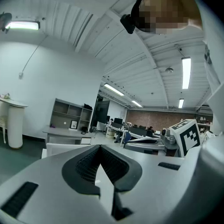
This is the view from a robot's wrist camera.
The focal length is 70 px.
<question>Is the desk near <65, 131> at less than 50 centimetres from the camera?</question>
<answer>No.</answer>
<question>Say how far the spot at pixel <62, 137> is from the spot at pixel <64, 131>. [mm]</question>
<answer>Roughly 184 millimetres.</answer>
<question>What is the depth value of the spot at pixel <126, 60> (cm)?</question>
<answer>174.4 centimetres, roughly.</answer>
